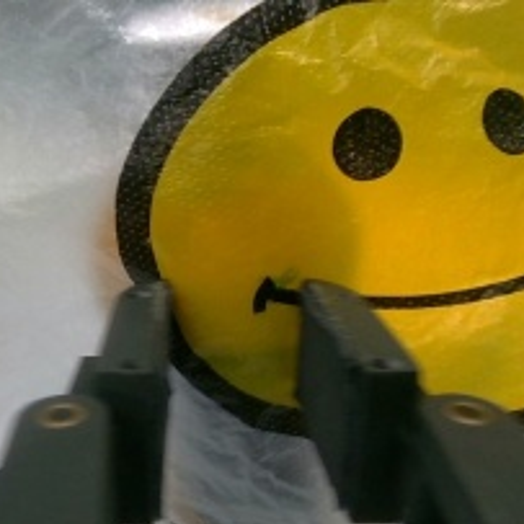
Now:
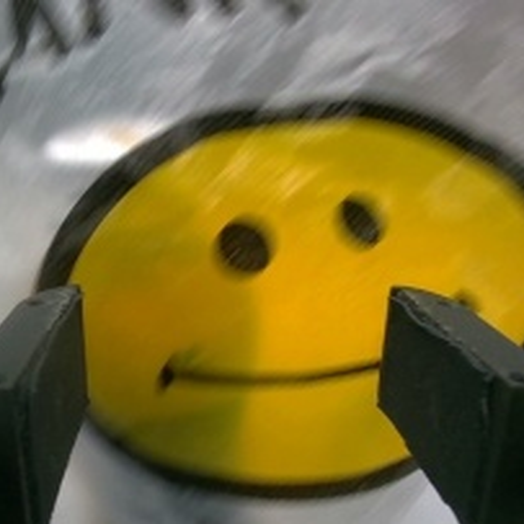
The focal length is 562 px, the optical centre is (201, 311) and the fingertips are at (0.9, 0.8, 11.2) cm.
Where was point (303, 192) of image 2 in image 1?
[441, 83]
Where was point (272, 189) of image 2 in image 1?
[402, 80]
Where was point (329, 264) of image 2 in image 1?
[463, 172]
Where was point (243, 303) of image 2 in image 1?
[355, 215]
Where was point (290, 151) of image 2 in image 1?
[429, 31]
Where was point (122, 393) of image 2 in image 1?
[202, 320]
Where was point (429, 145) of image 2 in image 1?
out of view
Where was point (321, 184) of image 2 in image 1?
[465, 74]
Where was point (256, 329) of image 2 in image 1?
[368, 245]
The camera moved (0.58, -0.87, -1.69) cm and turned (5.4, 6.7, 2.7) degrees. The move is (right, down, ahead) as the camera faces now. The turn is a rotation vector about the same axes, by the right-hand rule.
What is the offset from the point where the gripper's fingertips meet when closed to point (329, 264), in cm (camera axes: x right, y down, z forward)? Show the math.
Same point in image 1: (463, 172)
Lens distortion: small
With the camera's turn undone = (463, 172) rotated by (-5.4, -6.7, -2.7) degrees = (378, 222)
Shift in x = 378 - 329 = 49 px
Pixels from centre = 378 - 201 = 177 px
Depth = (focal length × move right - pixels from centre × move ahead) / shift = (562 × 0.58 - 177 × (-1.69)) / 49 = (325.96 - (-299.13)) / 49 = 625.09 / 49 = 12.8 cm
Right of the camera = (x - centre x) × depth / focal length = (329 - 201) × 12.8 / 562 = 2.9 cm
Down from the camera = (y - centre y) × depth / focal length = (264 - 311) × 12.8 / 562 = -1.1 cm
From the fingertips = (right, down, depth) - fingertips = (2.9, -1.1, 12.8) - (0.9, 0.8, 11.2) = (2.0, -1.9, 1.6) cm
Between the fingers? no
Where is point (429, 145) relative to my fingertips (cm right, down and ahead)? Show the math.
Same point in image 1: out of view, so can't triangulate
Depth ≈ 12.1 cm
Right of the camera = (x - centre x) × depth / focal length = (429 - 201) × 12.1 / 562 = 4.9 cm
Down from the camera = (y - centre y) × depth / focal length = (145 - 311) × 12.1 / 562 = -3.6 cm
From the fingertips = (right, down, depth) - fingertips = (4.9, -3.6, 12.1) - (0.9, 0.8, 11.2) = (4.0, -4.4, 0.9) cm
Between the fingers? no
